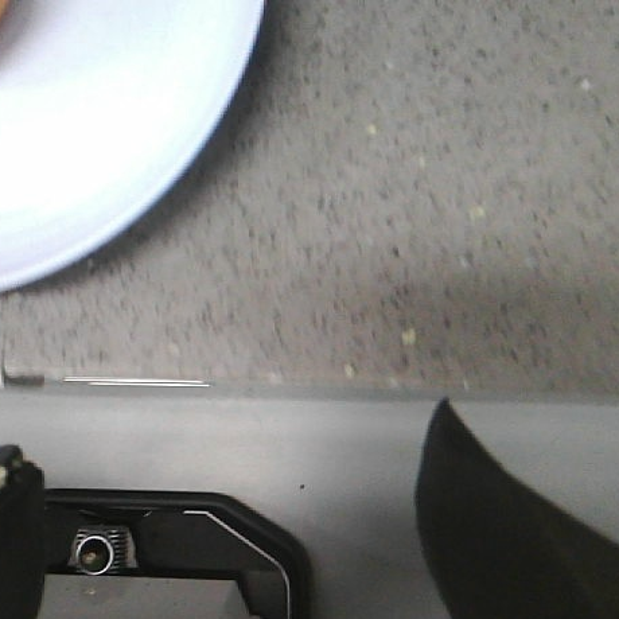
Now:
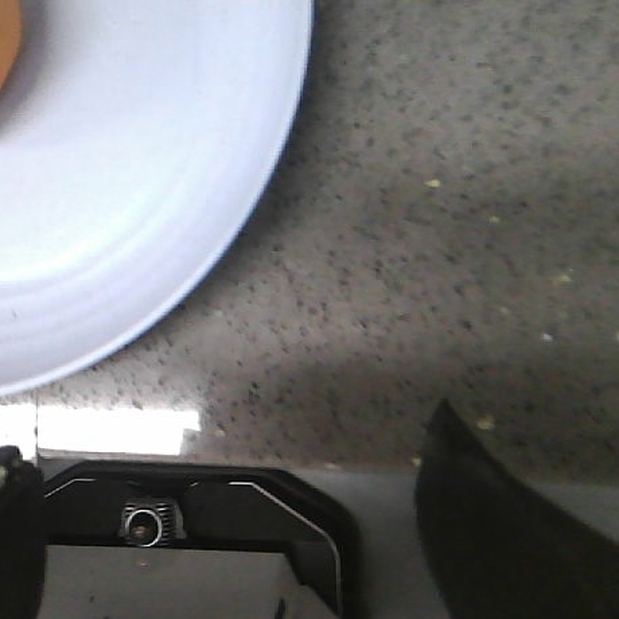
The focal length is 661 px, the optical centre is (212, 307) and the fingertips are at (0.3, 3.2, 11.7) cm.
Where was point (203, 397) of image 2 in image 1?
[161, 317]
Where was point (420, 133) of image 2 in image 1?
[361, 89]
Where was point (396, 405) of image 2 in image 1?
[332, 323]
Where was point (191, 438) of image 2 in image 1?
[149, 354]
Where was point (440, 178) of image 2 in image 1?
[377, 126]
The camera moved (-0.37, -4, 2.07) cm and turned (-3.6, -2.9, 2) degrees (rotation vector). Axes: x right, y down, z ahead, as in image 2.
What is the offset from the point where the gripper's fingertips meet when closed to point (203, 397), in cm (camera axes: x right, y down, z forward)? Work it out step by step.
Same point in image 1: (161, 317)
Lens distortion: small
Corrected for the turn = (161, 317) rotated by (3.6, 2.9, -2) degrees = (194, 277)
Shift in y = 277 - 397 = -120 px
Pixels from centre = 277 - 307 = -30 px
Depth = (focal length · move down - pixels from centre · move ahead) / shift = (661 · (-4) - (-30) · 2.07) / (-120) = (-2644 - (-62.1)) / (-120) = -2581.9 / (-120) = 21.5 cm
Right of the camera = (x - centre x) · depth / focal length = (203 - 212) · 21.5 / 661 = -0.3 cm
Down from the camera = (y - centre y) · depth / focal length = (397 - 307) · 21.5 / 661 = 2.9 cm
From the fingertips = (right, down, depth) - fingertips = (-0.3, 2.9, 21.5) - (0.3, 3.2, 11.7) = (-0.6, -0.3, 9.8) cm
Between the fingers? no
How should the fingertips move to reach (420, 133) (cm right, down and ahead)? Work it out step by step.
Same point in image 1: (361, 89)
Lens distortion: small
Corrected for the turn = (361, 89) rotated by (3.6, 2.9, -2) degrees = (392, 33)
Shift in y = 33 - 133 = -100 px
Pixels from centre = 33 - 307 = -274 px
Depth = (focal length · move down - pixels from centre · move ahead) / shift = (661 · (-4) - (-274) · 2.07) / (-100) = (-2644 - (-567.18)) / (-100) = -2076.82 / (-100) = 20.8 cm
Right of the camera = (x - centre x) · depth / focal length = (420 - 212) · 20.8 / 661 = 6.5 cm
Down from the camera = (y - centre y) · depth / focal length = (133 - 307) · 20.8 / 661 = -5.5 cm
From the fingertips = (right, down, depth) - fingertips = (6.5, -5.5, 20.8) - (0.3, 3.2, 11.7) = (6.2, -8.7, 9.1) cm
Between the fingers? no
